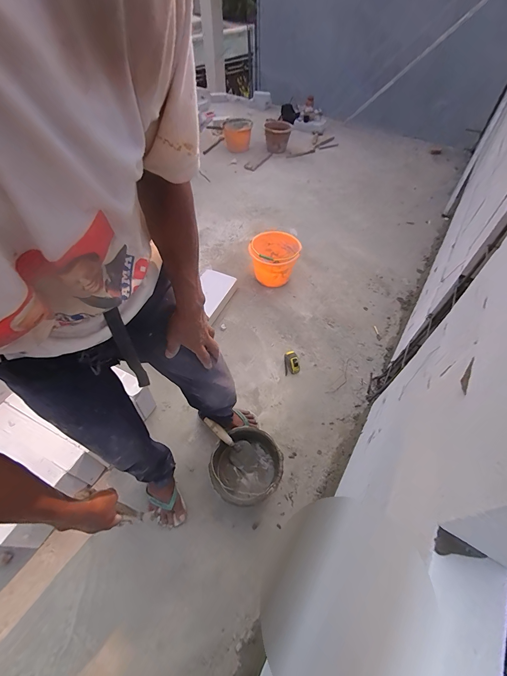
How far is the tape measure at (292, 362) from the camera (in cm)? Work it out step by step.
Opposite edges: (290, 350), (293, 374)
Real size ≈ 11.4 cm
Apparent size = √((293 − 290)² + (374 − 350)²) = 24 px
Focal length ≈ 300 px
Depth = focal length × real size / apparent size = 300 × 11.4 / 24 = 142.5 cm
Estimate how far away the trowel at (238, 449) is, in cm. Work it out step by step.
Opposite edges: (207, 418), (242, 471)
Real size ≈ 22.7 cm
Apparent size = √((242 − 207)² + (471 − 418)²) = 64 px
Depth = focal length × real size / apparent size = 300 × 22.7 / 64 = 106.4 cm
